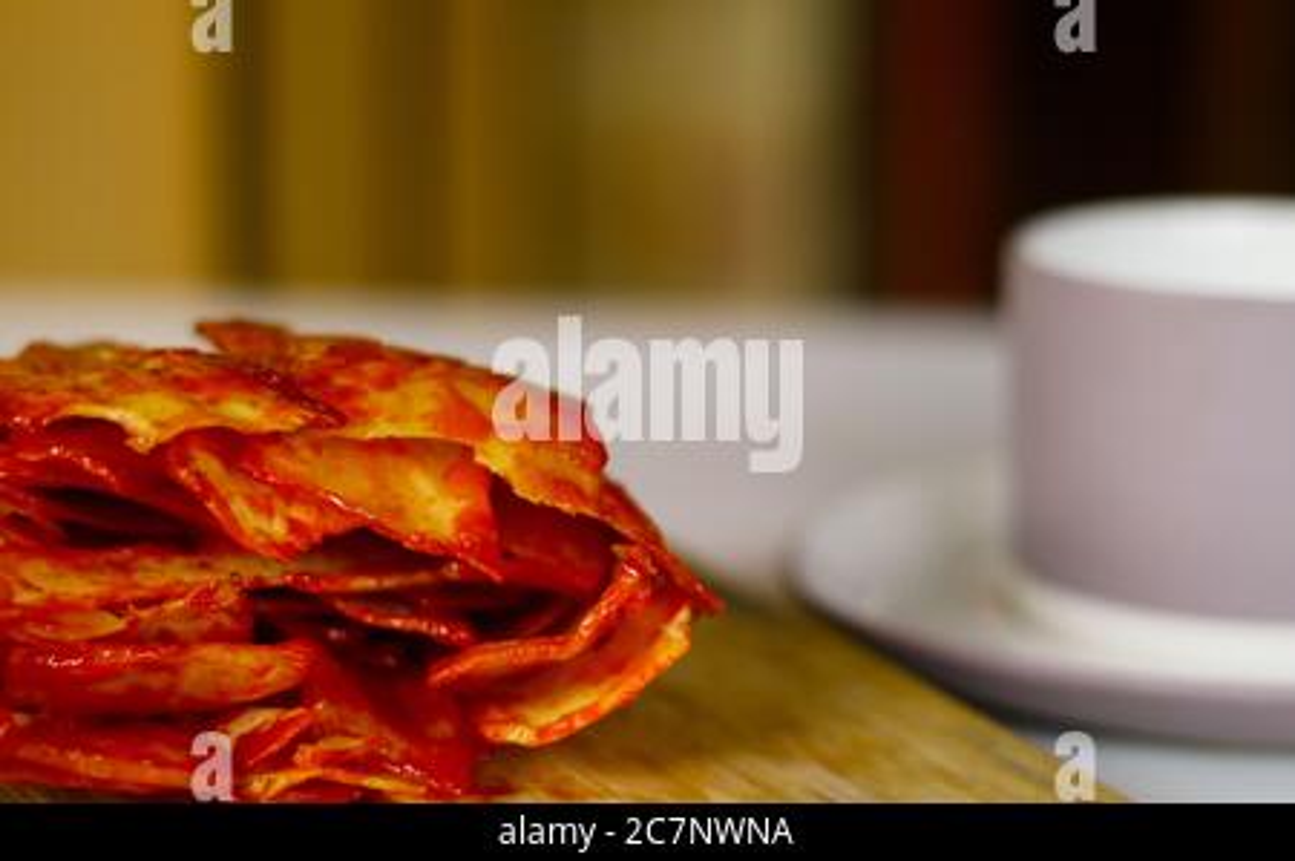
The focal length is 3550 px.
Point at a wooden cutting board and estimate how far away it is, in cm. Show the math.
Pixel: (787, 729)
Opposite edges: (499, 764), (1115, 799)
Size in the image = √((1115 - 499)² + (799 - 764)²) = 617 px
Real size ≈ 8.5 cm
Depth = focal length · real size / size in the image = 3550 · 8.5 / 617 = 48.9 cm
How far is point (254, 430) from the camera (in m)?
0.44
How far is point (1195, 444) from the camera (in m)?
0.55
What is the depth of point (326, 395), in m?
0.45
